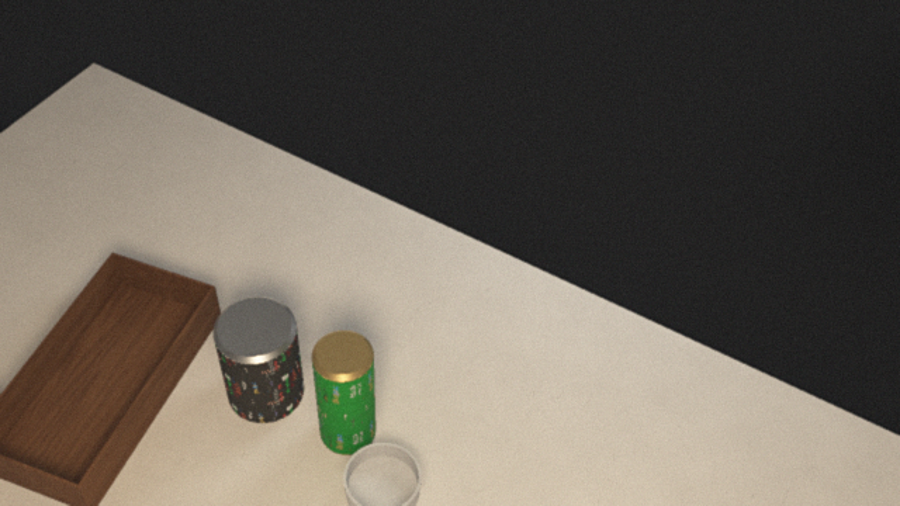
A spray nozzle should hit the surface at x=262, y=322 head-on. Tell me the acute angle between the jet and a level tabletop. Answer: 90°.
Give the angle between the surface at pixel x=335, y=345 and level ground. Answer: 0°.
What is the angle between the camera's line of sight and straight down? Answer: 40°.
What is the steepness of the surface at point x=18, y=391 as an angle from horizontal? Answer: 90°.
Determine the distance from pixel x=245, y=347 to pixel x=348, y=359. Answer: 10 centimetres.
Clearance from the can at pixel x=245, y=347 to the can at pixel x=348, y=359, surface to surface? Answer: 3 centimetres.
